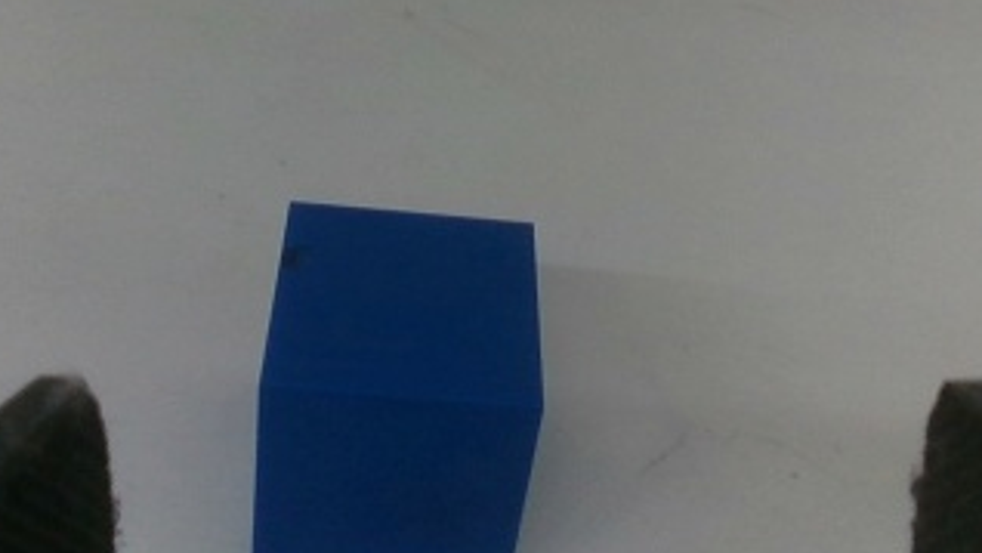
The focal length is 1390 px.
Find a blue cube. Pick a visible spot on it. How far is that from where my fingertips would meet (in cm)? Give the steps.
Where the fingertips would meet: at (513, 482), depth ≈ 11.9 cm
Blue cube: at (396, 384), depth ≈ 24.0 cm
Forward = object depth − fingertip depth = 24.0 − 11.9 = 12.1 cm
Right of the fingertips ≈ -1.3 cm
Down from the fingertips ≈ 1.6 cm
Total distance = √(forward² + right² + down²) = √(12.1² + (-1.3)² + 1.6²) = 12.3 cm
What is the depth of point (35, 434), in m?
0.10
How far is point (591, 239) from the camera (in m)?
0.36
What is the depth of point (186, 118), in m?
0.38
